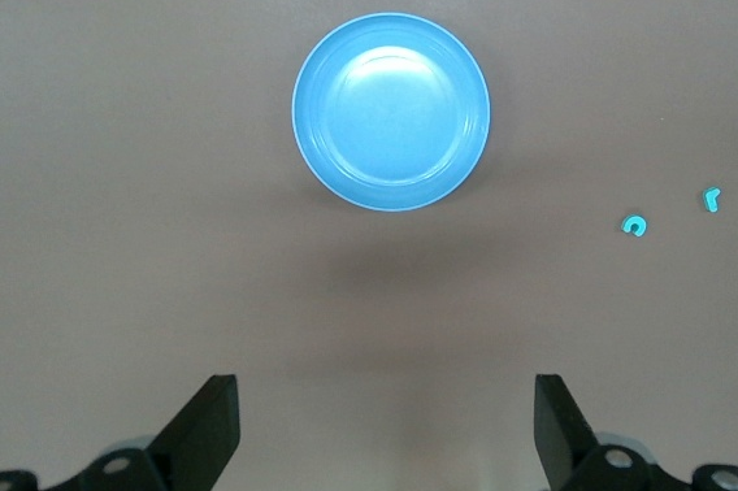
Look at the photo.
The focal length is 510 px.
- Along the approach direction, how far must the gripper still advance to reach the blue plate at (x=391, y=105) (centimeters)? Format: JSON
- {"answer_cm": 36.7}
